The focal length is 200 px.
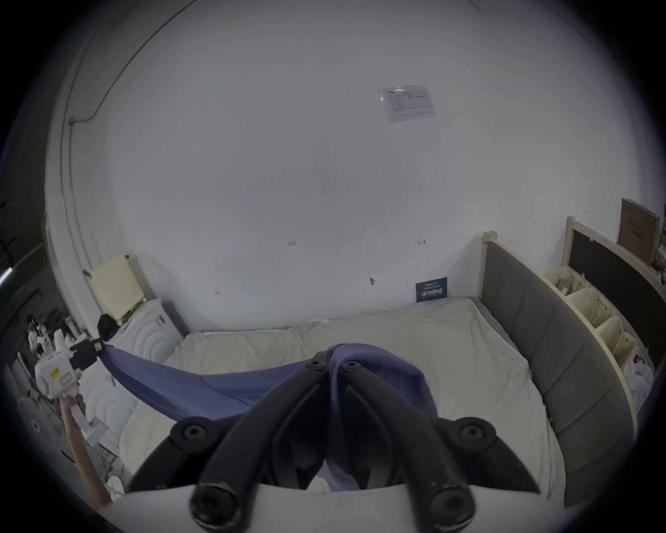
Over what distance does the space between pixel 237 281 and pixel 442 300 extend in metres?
1.16

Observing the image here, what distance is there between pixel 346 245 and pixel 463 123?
81.3cm

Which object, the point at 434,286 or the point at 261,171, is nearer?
the point at 261,171

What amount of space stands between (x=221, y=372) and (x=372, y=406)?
108.0cm

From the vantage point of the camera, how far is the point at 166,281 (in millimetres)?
1206

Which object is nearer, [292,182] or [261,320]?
[292,182]

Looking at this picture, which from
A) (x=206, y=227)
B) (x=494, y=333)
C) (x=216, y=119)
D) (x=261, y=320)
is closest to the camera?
(x=494, y=333)

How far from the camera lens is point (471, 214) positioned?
2.514 feet

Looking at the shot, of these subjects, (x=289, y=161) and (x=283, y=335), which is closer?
(x=289, y=161)

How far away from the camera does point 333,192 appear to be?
0.82 m

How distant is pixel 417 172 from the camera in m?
0.73

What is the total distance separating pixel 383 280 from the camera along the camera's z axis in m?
0.97

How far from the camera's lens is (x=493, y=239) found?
709mm

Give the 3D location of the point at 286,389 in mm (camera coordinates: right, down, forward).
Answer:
(-20, 52, 71)

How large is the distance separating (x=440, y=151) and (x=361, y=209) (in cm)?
44.9

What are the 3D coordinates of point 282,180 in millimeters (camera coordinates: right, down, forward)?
(-229, -388, 818)

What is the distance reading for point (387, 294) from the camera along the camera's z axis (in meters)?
1.01

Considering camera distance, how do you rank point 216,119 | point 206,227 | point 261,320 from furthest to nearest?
1. point 261,320
2. point 206,227
3. point 216,119

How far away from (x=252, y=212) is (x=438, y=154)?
2.965ft

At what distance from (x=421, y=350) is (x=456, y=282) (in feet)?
1.51

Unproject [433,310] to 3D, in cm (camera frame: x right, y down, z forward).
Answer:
(49.6, 21.4, 87.9)

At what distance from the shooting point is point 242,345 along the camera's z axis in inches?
39.39

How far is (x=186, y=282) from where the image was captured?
1170mm
